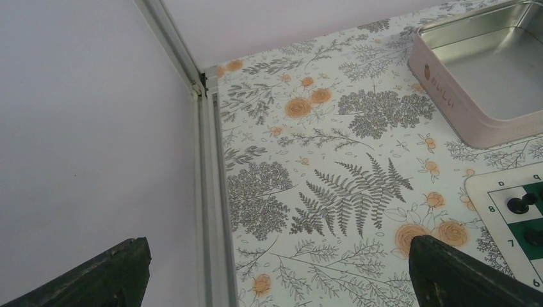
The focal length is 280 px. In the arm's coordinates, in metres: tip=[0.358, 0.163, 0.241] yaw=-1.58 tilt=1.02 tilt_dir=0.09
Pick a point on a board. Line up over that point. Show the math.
Board: at (500, 185)
Going straight down, the gripper lands at: (317, 303)
Gap right in the image ≈ 0.217 m
Gap up in the image ≈ 0.113 m
Image right, in the arm's axes = (cos(yaw), sin(yaw)) = (cos(-1.58), sin(-1.58)) = (-0.009, -1.000)
Image up, in the arm's axes = (-sin(yaw), cos(yaw)) = (1.000, -0.009)
Move = gap right × image right + gap up × image up = 0.217 × (-0.009, -1.000) + 0.113 × (1.000, -0.009) = (0.111, -0.218) m
New position = tip + move = (0.358, 0.163) + (0.111, -0.218) = (0.469, -0.055) m
Distance to move = √(0.111² + (-0.218)²) = 0.245 m
Lined up to begin with (within 0.02 m)? 0.245 ≥ 0.02, so no
